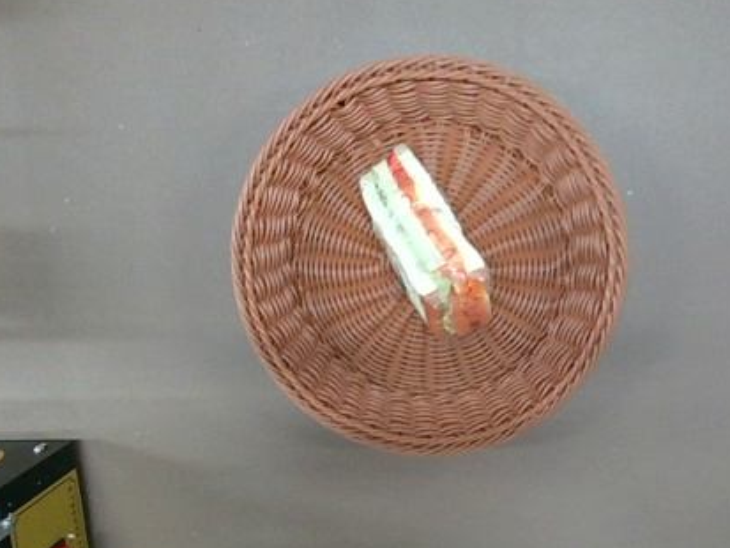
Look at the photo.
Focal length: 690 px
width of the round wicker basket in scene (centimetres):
29.2
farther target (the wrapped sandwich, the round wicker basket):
round wicker basket
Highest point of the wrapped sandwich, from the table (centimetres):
12.7
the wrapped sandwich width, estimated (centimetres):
5.1
